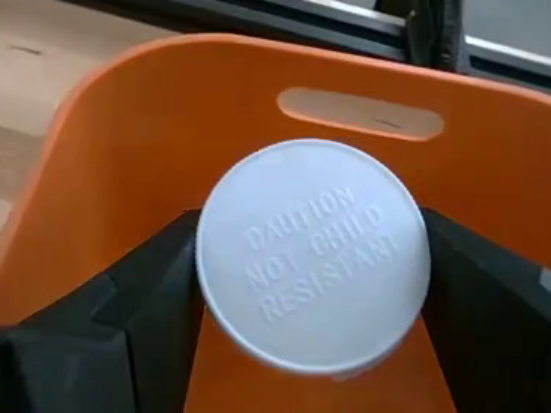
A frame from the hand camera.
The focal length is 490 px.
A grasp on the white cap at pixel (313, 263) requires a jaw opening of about 4 centimeters.
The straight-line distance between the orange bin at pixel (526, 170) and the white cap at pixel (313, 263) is 9 centimeters.
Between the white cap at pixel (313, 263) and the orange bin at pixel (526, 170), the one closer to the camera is the white cap.
